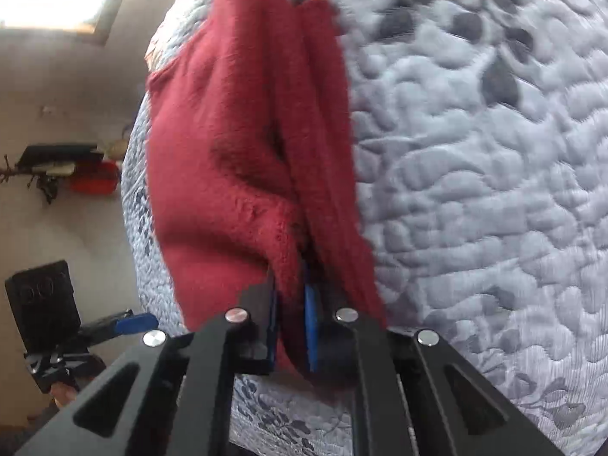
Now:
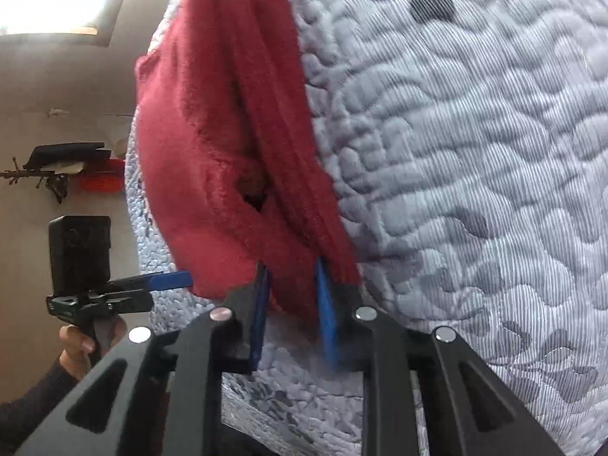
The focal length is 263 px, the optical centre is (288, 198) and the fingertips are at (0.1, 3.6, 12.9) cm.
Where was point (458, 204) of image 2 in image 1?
[495, 283]
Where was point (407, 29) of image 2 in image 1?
[474, 110]
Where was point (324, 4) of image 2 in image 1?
[387, 60]
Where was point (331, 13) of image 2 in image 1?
[395, 72]
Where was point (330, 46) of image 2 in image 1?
[390, 110]
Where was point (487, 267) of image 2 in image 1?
[510, 333]
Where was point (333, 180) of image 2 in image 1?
[374, 247]
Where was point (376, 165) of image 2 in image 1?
[427, 245]
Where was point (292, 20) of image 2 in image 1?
[343, 67]
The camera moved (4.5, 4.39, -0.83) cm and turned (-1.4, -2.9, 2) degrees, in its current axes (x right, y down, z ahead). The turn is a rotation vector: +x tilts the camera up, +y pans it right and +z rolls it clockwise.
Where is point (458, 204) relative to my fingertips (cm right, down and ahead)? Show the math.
Match in image 1: (495, 283)
Lens distortion: too large to triangulate
Depth ≈ 12.4 cm
Right of the camera ≈ 9.4 cm
Down from the camera ≈ 0.3 cm
Offset = (right, down, depth) − fingertips = (9.4, 0.3, 12.4) − (0.1, 3.6, 12.9) = (9.3, -3.3, -0.5) cm
Between the fingers? no
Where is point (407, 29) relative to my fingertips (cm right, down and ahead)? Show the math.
Match in image 1: (474, 110)
Lens distortion: too large to triangulate
Depth ≈ 12.8 cm
Right of the camera ≈ 7.5 cm
Down from the camera ≈ -10.7 cm
Offset = (right, down, depth) − fingertips = (7.5, -10.7, 12.8) − (0.1, 3.6, 12.9) = (7.4, -14.3, -0.1) cm
Between the fingers? no
